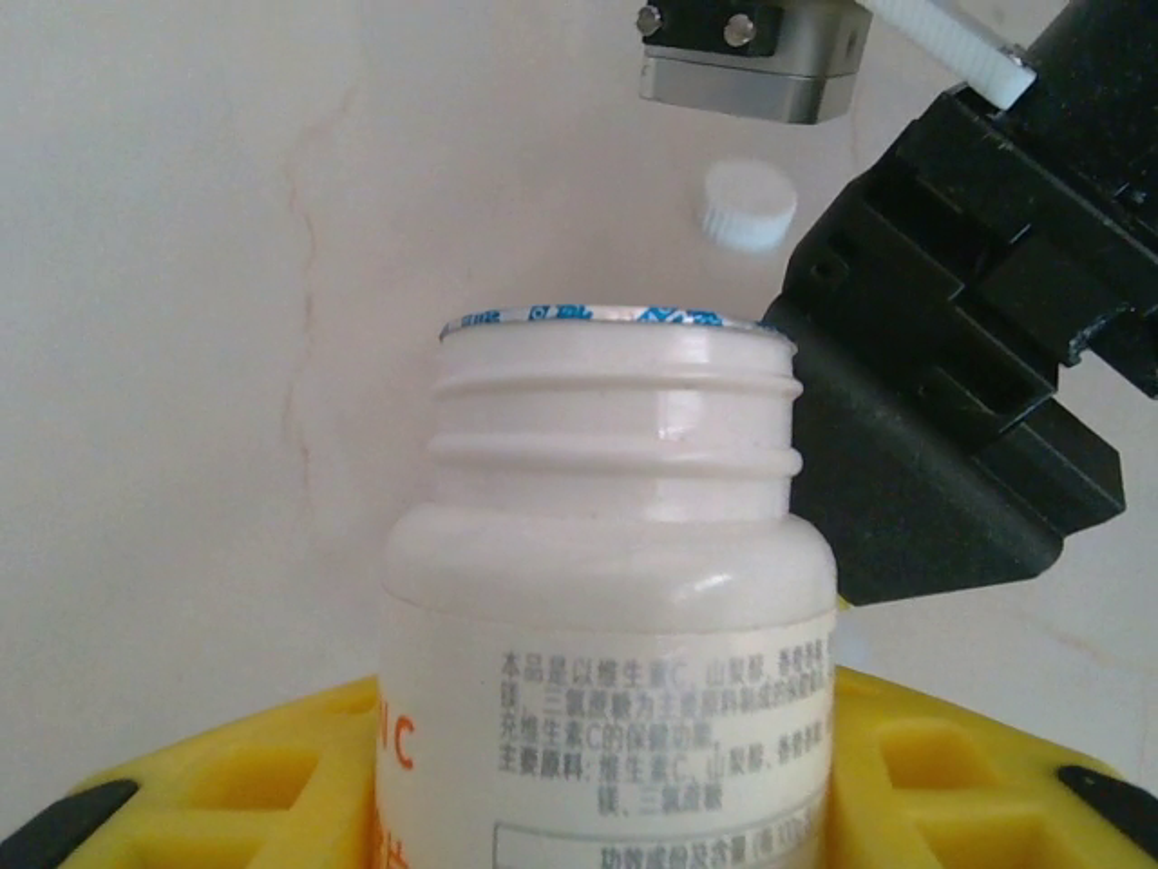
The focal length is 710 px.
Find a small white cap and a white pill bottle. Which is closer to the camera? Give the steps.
Small white cap: pixel (749, 198), depth: about 30.7 cm
White pill bottle: pixel (608, 607), depth: about 5.1 cm
Compare the depths: 5.1 < 30.7
Closer to the camera: white pill bottle
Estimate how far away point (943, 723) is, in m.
0.067
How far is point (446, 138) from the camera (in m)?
0.318
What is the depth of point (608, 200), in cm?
31.0
